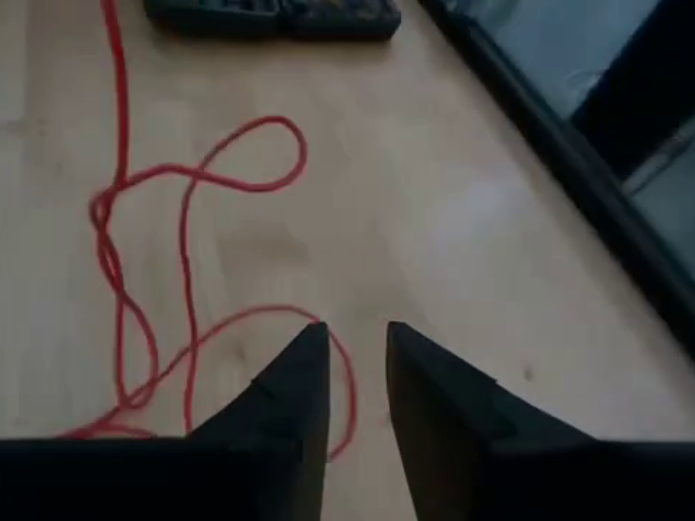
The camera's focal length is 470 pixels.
(1) How far is pixel <64, 197> from me, looking through this camera? Reply in plain English.
Solution: Depth: 8.7 inches.
(2) Which is at a greater distance from the camera, pixel <535, 350> or pixel <255, 359>? Reply in plain English.
Solution: Pixel <535, 350> is more distant.
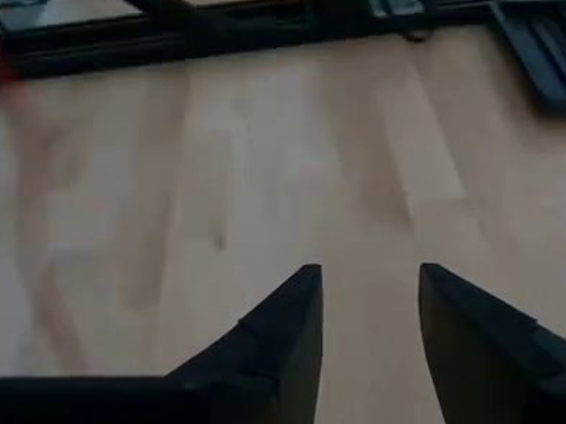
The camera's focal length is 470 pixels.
(3) How far is pixel <334, 35> from me, looking through this camera? Reply in plain English.
Solution: Depth: 18.5 inches.
(4) Which is at a greater distance from the camera, pixel <495, 186> or pixel <379, 417>? Reply in plain English.
Solution: Pixel <495, 186> is more distant.
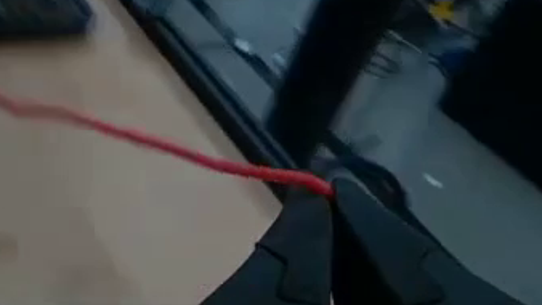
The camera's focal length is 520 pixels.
(5) How far is pixel <172, 61> from me, looking through this camera? Reply in plain English.
Solution: Depth: 17.8 inches.
(6) Which is at a greater distance from the camera, pixel <135, 55> or pixel <52, 121>? Reply in plain English.
Solution: Pixel <135, 55> is more distant.
